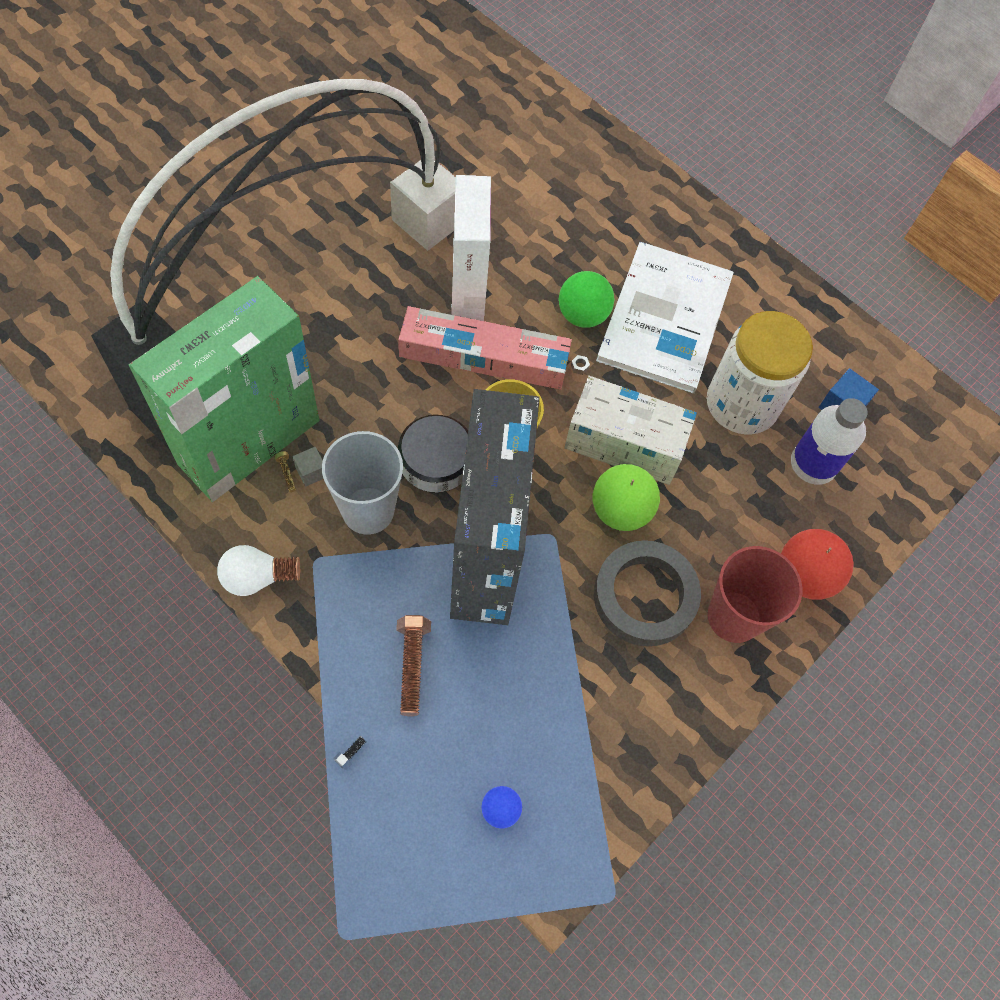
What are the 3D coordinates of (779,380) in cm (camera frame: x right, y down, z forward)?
(30.1, -12.9, 114.3)

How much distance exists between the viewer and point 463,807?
105.6 cm

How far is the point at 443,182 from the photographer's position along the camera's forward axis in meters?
1.286

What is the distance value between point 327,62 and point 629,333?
1.914 ft

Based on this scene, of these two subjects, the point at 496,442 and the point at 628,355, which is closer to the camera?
the point at 496,442

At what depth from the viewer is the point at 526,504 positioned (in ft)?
3.137

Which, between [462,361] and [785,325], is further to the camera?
[462,361]

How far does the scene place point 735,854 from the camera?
1.832 m

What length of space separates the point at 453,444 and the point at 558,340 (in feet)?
0.603

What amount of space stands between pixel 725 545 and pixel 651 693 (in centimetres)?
19.4

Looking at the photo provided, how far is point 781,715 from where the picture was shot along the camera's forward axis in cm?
193.7

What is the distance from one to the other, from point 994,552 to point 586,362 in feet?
4.054

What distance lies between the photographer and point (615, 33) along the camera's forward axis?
103.11 inches

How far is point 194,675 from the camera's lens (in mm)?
1902

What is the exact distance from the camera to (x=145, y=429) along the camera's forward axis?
3.961 feet

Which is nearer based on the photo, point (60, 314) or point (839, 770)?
point (60, 314)

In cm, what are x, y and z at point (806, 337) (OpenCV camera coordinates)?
(33.2, -17.6, 114.9)

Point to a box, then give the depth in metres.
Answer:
(484, 347), 1.234 metres

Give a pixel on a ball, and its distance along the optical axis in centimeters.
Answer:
(586,299), 124.4 centimeters
